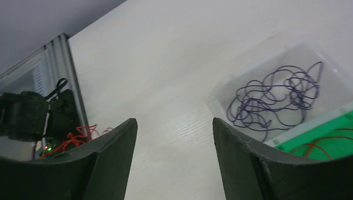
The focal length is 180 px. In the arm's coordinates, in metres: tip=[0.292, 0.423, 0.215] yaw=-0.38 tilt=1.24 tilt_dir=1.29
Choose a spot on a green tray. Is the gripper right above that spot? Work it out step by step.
Green tray: at (333, 120)
Spot straight below the gripper: (205, 145)
Offset right in the image ≈ 0.171 m
Offset up in the image ≈ 0.017 m
Image right, in the arm's axes = (cos(yaw), sin(yaw)) = (cos(-0.38), sin(-0.38)) = (0.929, -0.371)
Image up, in the arm's axes = (-sin(yaw), cos(yaw)) = (0.371, 0.929)
Move = offset right × image right + offset up × image up = 0.171 × (0.929, -0.371) + 0.017 × (0.371, 0.929) = (0.165, -0.048) m
Target = tip + move = (0.292, 0.423) + (0.165, -0.048) = (0.457, 0.375) m
Length of the move = √(0.165² + (-0.048)²) = 0.172 m
Lined up (within 0.02 m)? 0.172 ≥ 0.02, so no
